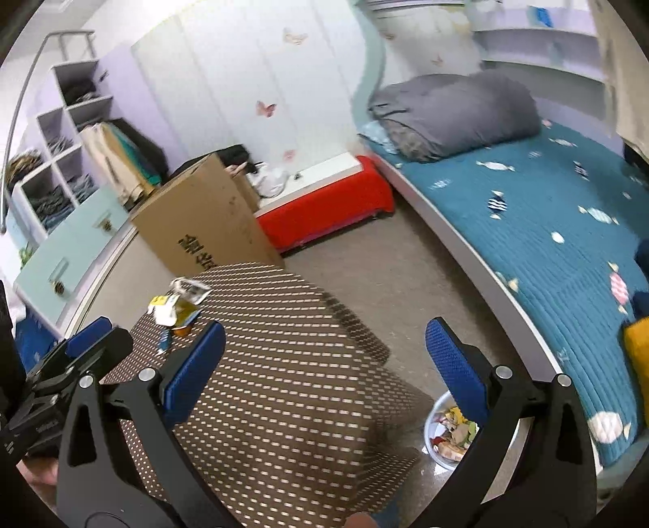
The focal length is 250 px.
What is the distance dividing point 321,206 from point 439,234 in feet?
2.425

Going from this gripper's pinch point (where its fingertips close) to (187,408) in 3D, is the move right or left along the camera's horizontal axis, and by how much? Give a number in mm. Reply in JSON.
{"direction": "left", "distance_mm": 48}

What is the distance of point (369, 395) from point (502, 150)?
1.197m

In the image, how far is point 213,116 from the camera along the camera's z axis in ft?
4.309

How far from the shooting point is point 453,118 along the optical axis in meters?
0.895

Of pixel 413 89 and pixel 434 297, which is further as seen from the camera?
pixel 413 89

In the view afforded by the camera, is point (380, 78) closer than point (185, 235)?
No

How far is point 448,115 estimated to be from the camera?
2.954ft

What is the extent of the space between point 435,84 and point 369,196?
2.656 feet

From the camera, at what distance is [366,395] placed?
205 millimetres

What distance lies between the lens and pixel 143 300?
2.868 feet

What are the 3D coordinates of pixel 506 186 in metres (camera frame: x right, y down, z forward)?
(0.654, -0.233, 0.713)

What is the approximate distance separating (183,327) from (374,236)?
124.8 cm

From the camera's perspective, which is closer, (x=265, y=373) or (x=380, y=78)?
(x=265, y=373)

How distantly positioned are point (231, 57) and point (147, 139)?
732 millimetres

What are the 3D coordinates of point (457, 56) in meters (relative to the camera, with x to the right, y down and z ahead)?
(0.936, -1.379, 1.183)

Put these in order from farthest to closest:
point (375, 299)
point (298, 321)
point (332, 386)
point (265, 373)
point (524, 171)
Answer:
point (375, 299) > point (524, 171) > point (298, 321) > point (265, 373) > point (332, 386)

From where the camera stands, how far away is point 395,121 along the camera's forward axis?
1.046m

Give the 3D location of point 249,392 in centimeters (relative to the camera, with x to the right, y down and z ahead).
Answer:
(-8.6, 15.9, 24.0)

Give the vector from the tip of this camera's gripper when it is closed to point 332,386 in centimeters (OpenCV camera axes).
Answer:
(0.5, 9.3, 8.6)

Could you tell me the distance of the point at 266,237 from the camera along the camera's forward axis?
4.654 feet

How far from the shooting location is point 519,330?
444mm

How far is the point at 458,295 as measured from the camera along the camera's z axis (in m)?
0.958

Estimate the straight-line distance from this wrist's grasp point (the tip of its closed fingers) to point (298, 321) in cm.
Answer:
17.3

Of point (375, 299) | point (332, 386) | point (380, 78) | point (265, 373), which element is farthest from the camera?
point (380, 78)

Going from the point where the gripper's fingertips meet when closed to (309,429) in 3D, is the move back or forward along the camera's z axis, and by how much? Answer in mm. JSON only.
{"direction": "forward", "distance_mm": 58}

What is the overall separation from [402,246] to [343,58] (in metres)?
1.206
